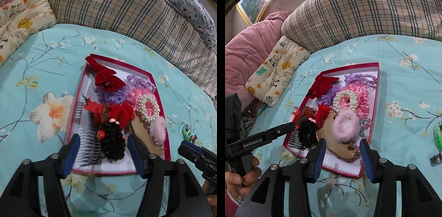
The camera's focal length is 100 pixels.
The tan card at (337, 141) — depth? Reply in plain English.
From the lens, the tan card at (337, 141) is about 175 mm away.
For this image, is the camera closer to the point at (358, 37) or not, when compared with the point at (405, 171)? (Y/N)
N
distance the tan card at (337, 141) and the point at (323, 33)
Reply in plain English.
The estimated distance from the point at (323, 33) to the tan card at (337, 141) is 519 mm.
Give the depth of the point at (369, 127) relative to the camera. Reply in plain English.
By my estimate, the point at (369, 127) is 189 mm from the camera.
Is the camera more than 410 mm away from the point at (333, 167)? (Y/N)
N
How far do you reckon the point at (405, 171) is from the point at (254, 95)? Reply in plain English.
The point at (254, 95) lies at a distance from the point at (405, 171) of about 663 mm.
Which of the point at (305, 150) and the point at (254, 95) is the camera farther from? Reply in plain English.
Between the point at (305, 150) and the point at (254, 95), the object deeper in the scene is the point at (254, 95).
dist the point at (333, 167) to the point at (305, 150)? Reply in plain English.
A straight line from the point at (333, 167) to the point at (305, 150) would be 87 mm long.
